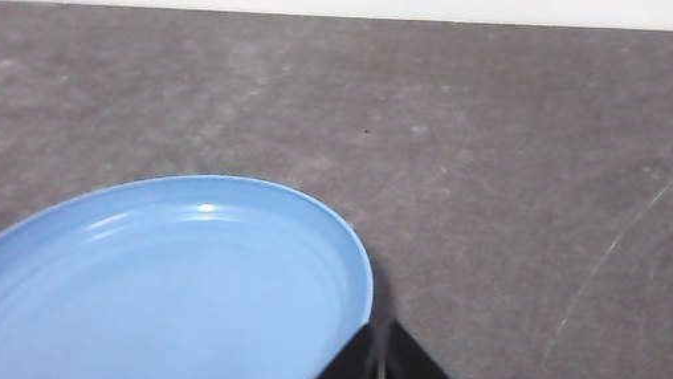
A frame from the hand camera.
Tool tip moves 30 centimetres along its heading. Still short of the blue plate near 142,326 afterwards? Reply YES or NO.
NO

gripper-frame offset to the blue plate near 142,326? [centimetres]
11.3 left, 8.9 down, 14.2 forward

